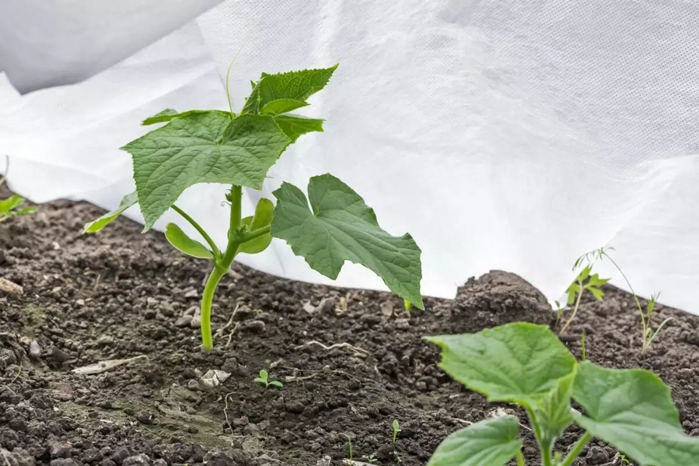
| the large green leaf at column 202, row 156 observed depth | 673 millimetres |
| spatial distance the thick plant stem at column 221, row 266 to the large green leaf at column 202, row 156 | 103 millimetres |
